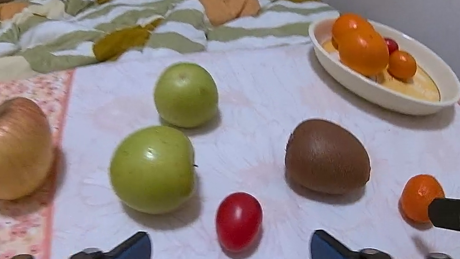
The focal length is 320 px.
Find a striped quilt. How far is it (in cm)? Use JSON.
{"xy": [78, 23], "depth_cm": 76.7}
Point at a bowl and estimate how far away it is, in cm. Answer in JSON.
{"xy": [363, 86], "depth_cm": 27.6}
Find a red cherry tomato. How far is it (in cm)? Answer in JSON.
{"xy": [240, 214], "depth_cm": 17.5}
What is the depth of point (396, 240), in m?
0.197
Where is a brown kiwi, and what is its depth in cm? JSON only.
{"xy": [325, 159], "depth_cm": 19.8}
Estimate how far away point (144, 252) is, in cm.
13.1
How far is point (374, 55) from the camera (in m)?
0.297
